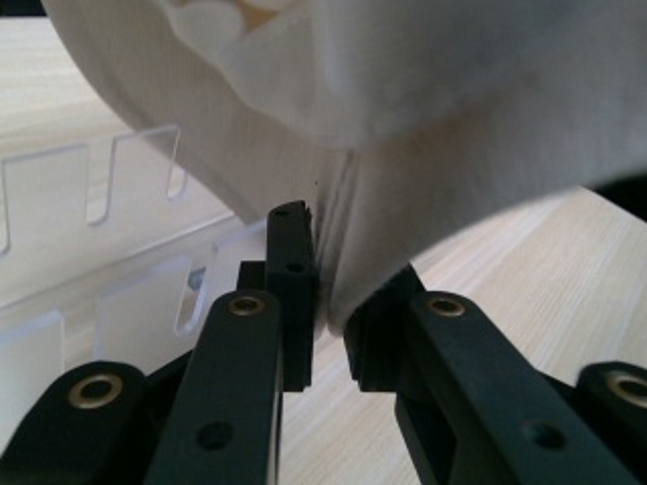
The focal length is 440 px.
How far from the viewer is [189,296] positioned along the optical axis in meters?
0.15

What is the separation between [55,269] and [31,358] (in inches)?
3.24

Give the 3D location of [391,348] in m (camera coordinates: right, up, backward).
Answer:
(0.013, -0.021, -0.086)

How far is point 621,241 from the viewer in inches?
14.93

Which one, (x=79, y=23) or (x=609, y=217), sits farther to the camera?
(x=609, y=217)

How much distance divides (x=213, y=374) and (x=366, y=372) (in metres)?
0.04

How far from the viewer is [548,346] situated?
25.9 cm

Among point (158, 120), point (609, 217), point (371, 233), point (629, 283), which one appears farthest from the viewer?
point (609, 217)

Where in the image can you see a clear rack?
(17,263)

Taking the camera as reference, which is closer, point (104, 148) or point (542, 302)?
point (104, 148)

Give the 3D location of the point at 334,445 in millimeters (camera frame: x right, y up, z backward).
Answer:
(4, -82, -177)

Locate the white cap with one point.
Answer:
[429, 122]

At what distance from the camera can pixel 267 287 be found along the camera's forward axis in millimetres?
85

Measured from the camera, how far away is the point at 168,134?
6.75 inches

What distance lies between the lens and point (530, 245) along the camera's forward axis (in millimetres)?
332

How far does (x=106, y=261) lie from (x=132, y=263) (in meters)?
0.01

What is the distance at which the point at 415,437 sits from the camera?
76 millimetres

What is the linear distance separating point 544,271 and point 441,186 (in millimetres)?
269

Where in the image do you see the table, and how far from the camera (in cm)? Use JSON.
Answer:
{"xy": [593, 273], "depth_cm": 32.9}

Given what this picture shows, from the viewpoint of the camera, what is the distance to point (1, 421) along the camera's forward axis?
0.349 ft
